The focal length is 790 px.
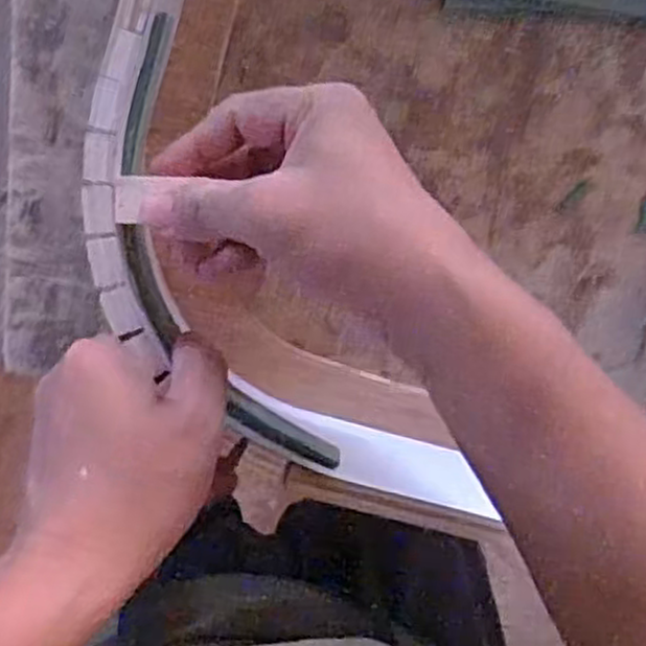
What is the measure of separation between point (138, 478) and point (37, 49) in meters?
0.24

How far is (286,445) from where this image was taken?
14.77 inches

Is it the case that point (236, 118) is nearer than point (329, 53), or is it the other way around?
point (236, 118)

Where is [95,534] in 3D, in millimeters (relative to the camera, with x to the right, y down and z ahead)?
(-85, 79, 299)

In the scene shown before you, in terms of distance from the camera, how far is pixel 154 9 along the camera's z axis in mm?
326

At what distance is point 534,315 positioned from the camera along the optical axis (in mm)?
284

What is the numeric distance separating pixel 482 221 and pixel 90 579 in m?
0.28

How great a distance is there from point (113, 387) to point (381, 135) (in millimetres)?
149

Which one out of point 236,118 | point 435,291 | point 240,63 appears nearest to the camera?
point 435,291

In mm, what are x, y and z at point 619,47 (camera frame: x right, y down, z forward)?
(162, -151, 430)

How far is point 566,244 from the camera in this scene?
0.45 metres

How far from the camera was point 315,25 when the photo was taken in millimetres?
421

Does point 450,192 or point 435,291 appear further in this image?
point 450,192

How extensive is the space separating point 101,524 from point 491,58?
0.31 metres

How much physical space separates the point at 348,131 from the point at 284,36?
5.47 inches

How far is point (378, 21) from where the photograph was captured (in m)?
0.42

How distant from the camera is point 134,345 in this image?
0.35 metres

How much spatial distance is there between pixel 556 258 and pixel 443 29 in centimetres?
14.4

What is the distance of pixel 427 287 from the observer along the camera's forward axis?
28.9 cm

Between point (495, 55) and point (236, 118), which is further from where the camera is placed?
point (495, 55)

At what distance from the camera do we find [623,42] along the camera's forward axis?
0.43 meters

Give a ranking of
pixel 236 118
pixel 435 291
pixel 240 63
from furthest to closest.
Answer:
1. pixel 240 63
2. pixel 236 118
3. pixel 435 291

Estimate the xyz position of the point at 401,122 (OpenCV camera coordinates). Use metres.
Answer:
(0.044, -0.111, 0.434)
